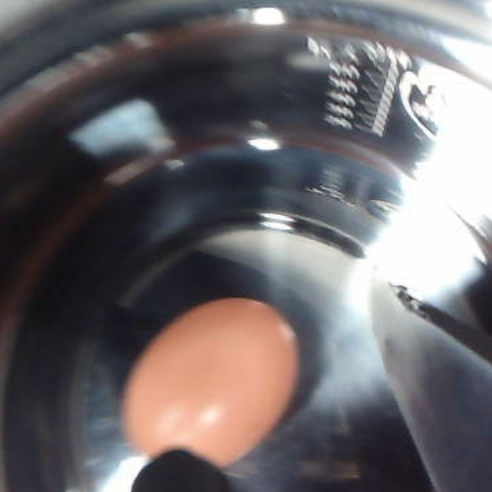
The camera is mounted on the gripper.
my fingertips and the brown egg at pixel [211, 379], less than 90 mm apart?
Yep
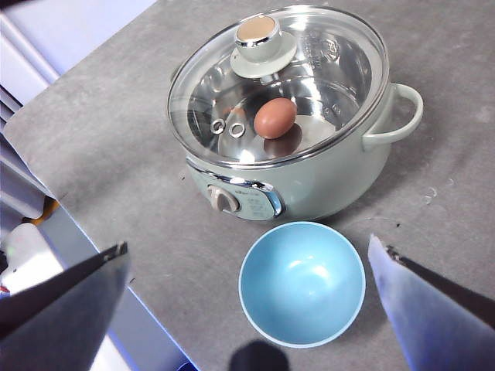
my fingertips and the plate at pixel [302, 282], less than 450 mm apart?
Yep
